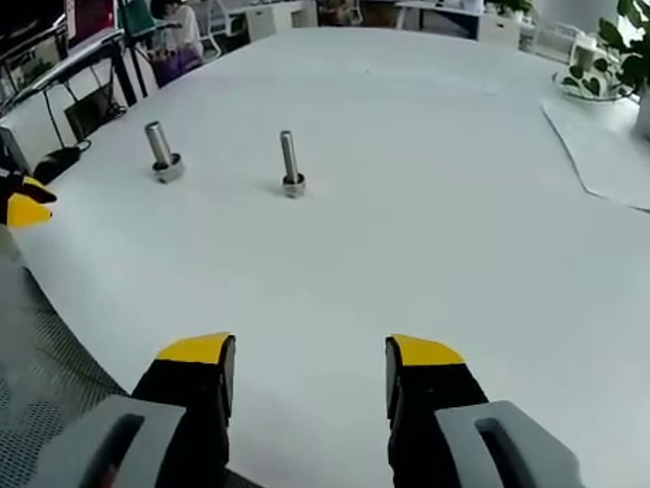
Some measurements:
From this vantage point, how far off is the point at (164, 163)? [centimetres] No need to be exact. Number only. 29
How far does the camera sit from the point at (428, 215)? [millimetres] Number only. 240
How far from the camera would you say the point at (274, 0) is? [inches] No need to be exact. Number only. 144
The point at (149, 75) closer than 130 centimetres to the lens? No
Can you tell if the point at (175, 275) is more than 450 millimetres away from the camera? No
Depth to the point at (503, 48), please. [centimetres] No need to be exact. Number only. 70
